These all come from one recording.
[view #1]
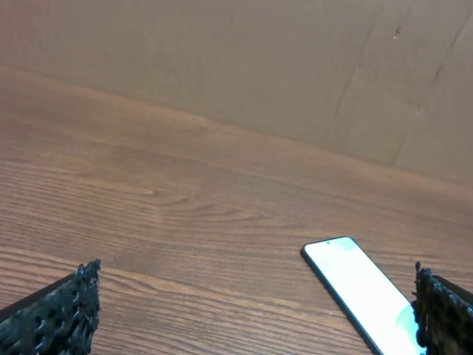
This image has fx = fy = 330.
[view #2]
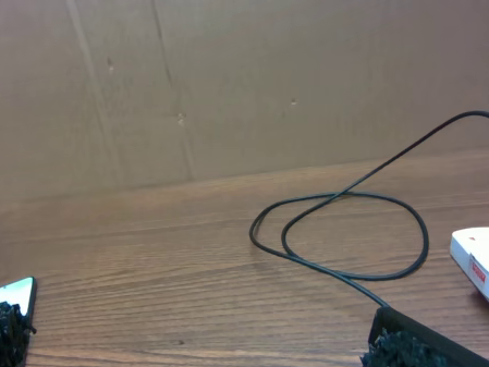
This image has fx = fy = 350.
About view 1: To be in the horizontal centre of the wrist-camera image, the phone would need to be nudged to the left.
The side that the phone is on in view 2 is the left.
